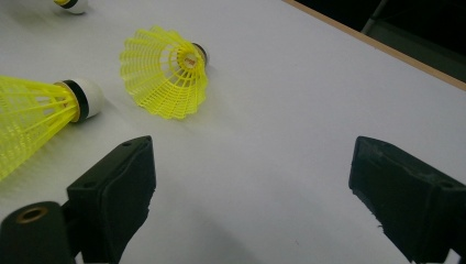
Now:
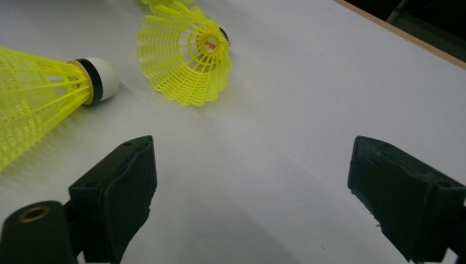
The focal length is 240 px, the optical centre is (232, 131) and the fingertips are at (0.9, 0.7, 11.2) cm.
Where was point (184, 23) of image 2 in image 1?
[163, 43]
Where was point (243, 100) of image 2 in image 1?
[222, 111]
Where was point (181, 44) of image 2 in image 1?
[162, 62]
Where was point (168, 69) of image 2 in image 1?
[151, 86]
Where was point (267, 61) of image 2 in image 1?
[245, 73]
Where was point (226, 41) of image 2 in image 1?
[204, 57]
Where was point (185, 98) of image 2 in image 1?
[167, 112]
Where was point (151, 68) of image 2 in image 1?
[134, 85]
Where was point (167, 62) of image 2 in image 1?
[149, 78]
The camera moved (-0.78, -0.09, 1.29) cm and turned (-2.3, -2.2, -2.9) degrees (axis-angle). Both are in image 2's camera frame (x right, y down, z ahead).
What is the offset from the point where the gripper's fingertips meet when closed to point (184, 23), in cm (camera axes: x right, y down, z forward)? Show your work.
In image 1: (163, 43)
Lens distortion: small
Corrected for the turn = (163, 43) rotated by (2.3, 2.2, 2.9) degrees = (177, 30)
Disparity in x = 177 - 184 = -7 px, too small to triangulate
Depth by eye ≈ 16.4 cm
Right of the camera = (x - centre x) * depth / focal length = (184 - 232) * 16.4 / 240 = -3.3 cm
Down from the camera = (y - centre y) * depth / focal length = (23 - 131) * 16.4 / 240 = -7.4 cm
From the fingertips = (right, down, depth) - fingertips = (-3.3, -7.4, 16.4) - (0.9, 0.7, 11.2) = (-4.2, -8.1, 5.2) cm
Between the fingers? no
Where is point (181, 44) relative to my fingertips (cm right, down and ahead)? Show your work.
In image 1: (162, 62)
Lens distortion: small
Corrected for the turn = (162, 62) rotated by (2.3, 2.2, 2.9) degrees = (175, 49)
Disparity in x = 175 - 181 = -6 px, too small to triangulate
Depth by eye ≈ 17.9 cm
Right of the camera = (x - centre x) * depth / focal length = (181 - 232) * 17.9 / 240 = -3.8 cm
Down from the camera = (y - centre y) * depth / focal length = (44 - 131) * 17.9 / 240 = -6.5 cm
From the fingertips = (right, down, depth) - fingertips = (-3.8, -6.5, 17.9) - (0.9, 0.7, 11.2) = (-4.7, -7.2, 6.7) cm
Between the fingers? no
